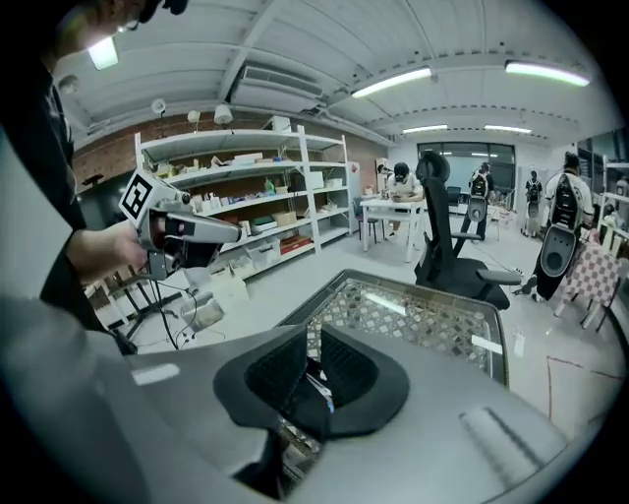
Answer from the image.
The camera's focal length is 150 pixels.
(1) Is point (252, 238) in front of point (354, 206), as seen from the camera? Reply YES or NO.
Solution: YES
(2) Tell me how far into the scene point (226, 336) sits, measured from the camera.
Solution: 1.2 metres
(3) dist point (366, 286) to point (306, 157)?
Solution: 2.1 metres
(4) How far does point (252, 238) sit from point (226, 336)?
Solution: 1.1 metres
